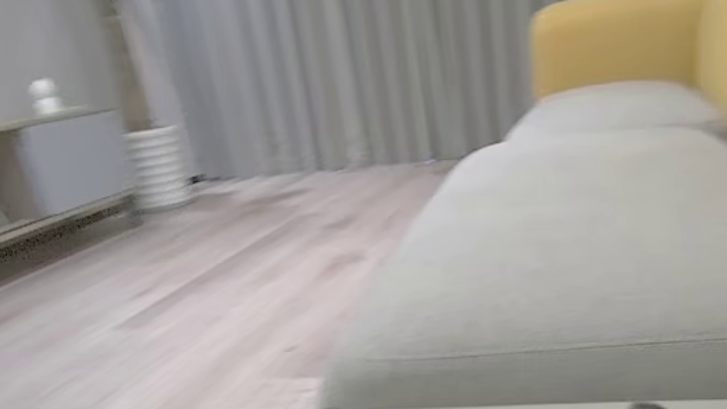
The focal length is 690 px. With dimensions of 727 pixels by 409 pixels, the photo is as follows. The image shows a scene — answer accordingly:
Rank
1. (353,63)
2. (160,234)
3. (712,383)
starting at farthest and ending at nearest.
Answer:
1. (353,63)
2. (160,234)
3. (712,383)

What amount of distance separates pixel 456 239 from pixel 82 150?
2448 millimetres

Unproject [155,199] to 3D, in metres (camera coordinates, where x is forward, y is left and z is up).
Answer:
(3.452, 0.947, 0.000)

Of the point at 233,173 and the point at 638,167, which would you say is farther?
the point at 233,173

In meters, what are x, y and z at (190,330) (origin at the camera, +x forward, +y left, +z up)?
(1.771, 0.430, -0.315)

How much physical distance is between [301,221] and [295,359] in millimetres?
1351

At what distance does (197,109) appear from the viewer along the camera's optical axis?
4170 mm

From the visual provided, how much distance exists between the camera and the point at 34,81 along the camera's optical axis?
3259mm

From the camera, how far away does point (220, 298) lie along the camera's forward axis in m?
1.994

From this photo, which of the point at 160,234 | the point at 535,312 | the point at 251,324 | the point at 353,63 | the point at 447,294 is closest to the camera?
the point at 535,312

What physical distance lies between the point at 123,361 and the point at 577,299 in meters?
1.319

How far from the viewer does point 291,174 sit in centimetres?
402.8

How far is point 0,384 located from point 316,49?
8.609ft

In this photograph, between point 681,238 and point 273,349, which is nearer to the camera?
point 681,238

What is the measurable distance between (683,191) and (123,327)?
1500 mm

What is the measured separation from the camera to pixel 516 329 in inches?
22.07

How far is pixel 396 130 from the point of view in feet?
12.634

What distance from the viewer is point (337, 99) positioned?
3.916 metres

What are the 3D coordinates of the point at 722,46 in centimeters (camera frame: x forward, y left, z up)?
(188.5, -97.3, 43.8)

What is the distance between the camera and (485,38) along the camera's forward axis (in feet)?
11.868

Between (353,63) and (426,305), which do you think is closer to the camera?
(426,305)

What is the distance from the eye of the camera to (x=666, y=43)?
2.544 meters

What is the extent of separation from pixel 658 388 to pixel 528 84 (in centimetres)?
323.5
